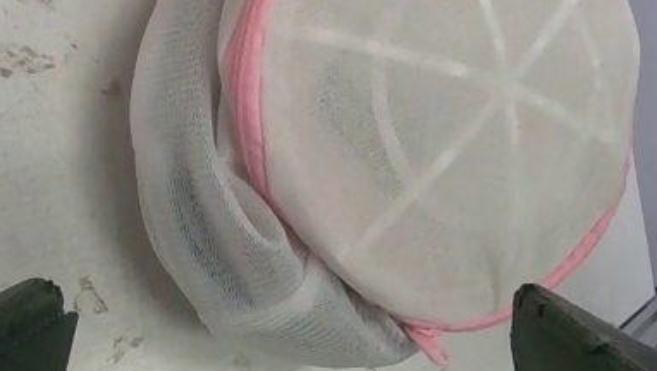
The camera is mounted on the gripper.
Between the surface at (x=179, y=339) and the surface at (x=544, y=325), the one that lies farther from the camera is the surface at (x=179, y=339).
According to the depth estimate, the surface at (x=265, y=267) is 21.6 cm from the camera.
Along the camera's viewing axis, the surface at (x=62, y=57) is 24.5 cm out.
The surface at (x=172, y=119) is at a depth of 21.7 cm.
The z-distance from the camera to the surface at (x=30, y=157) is 23.0 cm.
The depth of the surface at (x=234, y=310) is 22.5 cm.
